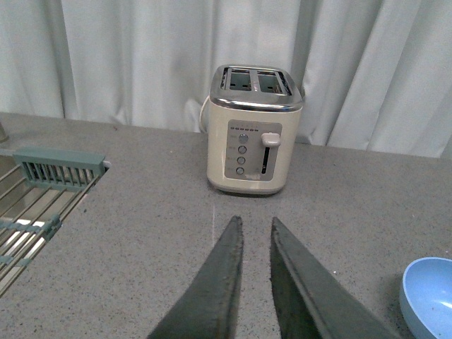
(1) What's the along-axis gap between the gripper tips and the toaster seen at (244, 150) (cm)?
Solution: 33.7cm.
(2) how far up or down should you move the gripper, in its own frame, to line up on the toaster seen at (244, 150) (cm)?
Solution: Down by 12.9cm.
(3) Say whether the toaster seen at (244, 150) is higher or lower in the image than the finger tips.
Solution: Higher.
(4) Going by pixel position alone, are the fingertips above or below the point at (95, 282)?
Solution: Above.
